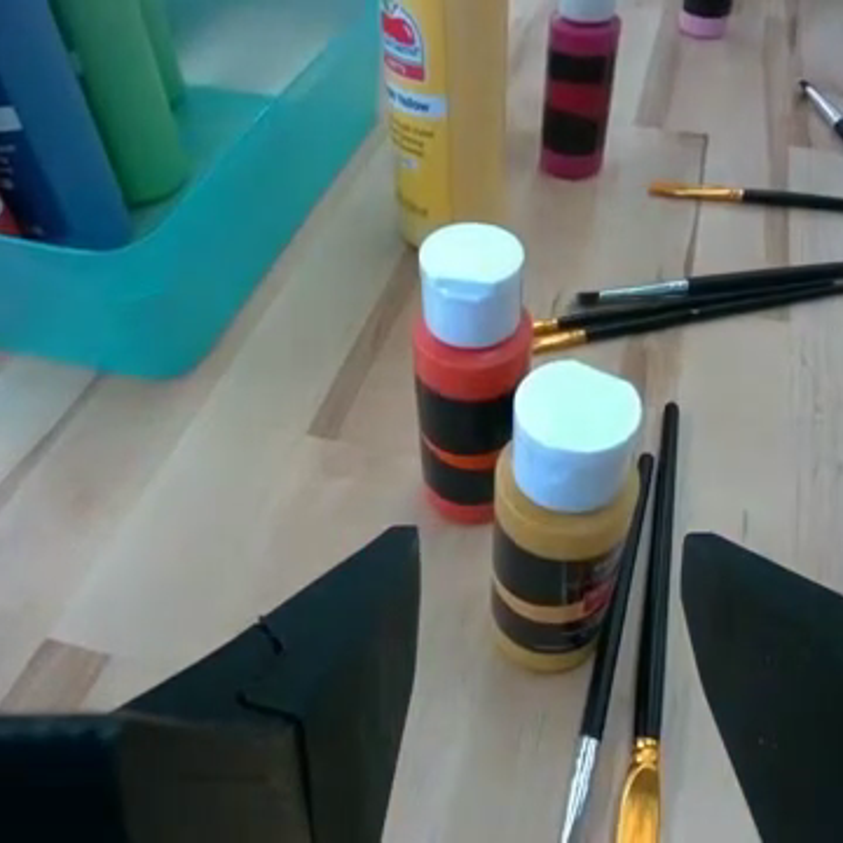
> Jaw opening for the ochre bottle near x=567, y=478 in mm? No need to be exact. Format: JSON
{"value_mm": 32}
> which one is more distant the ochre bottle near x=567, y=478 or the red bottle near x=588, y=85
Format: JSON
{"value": "red bottle"}
